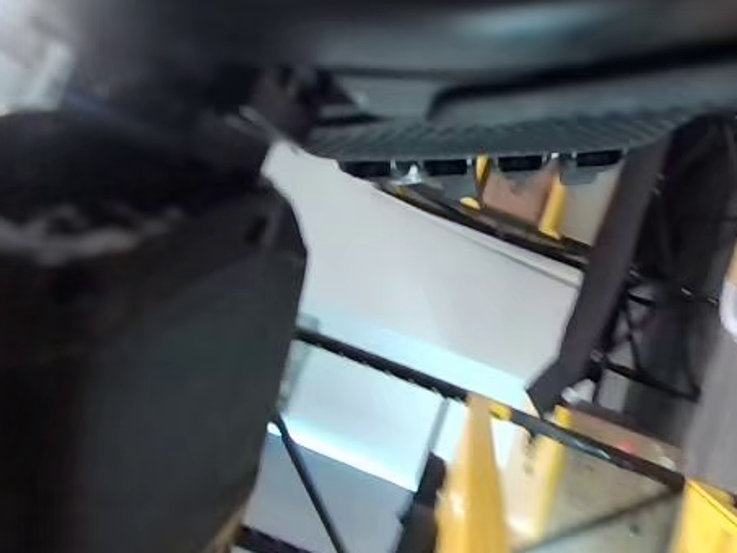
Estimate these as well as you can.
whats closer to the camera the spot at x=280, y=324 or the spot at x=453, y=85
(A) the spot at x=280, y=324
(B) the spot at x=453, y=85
(B) the spot at x=453, y=85
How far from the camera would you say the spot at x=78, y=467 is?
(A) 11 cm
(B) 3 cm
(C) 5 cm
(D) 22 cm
(C) 5 cm
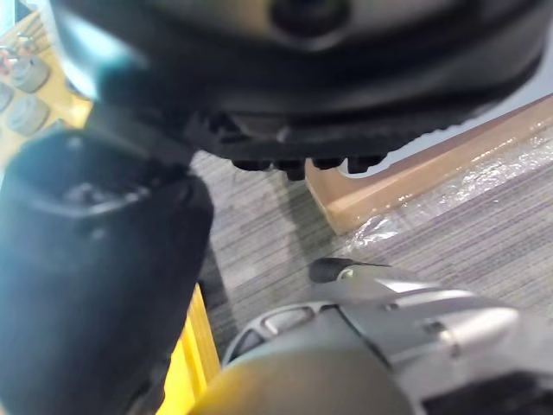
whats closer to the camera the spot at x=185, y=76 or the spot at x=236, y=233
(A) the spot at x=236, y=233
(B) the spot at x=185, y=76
(B) the spot at x=185, y=76
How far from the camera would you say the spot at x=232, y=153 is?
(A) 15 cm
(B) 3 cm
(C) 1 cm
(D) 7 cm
(D) 7 cm
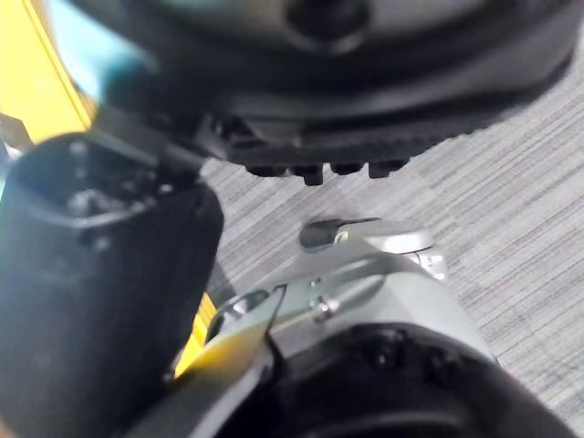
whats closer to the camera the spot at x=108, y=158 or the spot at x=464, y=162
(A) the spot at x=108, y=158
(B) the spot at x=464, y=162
(A) the spot at x=108, y=158
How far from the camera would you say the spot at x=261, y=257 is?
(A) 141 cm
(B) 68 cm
(B) 68 cm
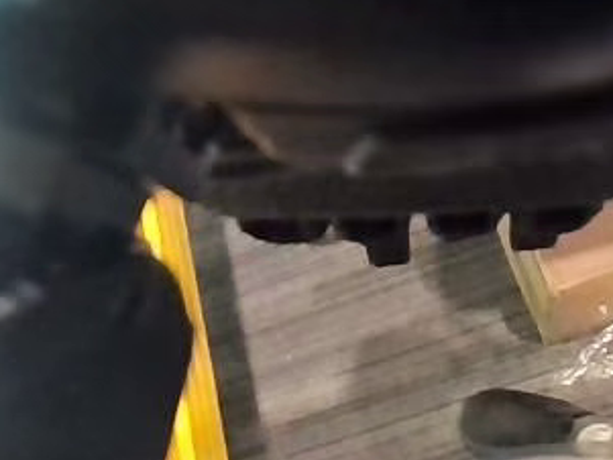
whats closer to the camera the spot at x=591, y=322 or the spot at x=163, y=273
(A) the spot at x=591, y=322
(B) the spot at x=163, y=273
(B) the spot at x=163, y=273
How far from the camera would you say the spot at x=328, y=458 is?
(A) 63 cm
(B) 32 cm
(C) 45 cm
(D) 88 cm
(A) 63 cm
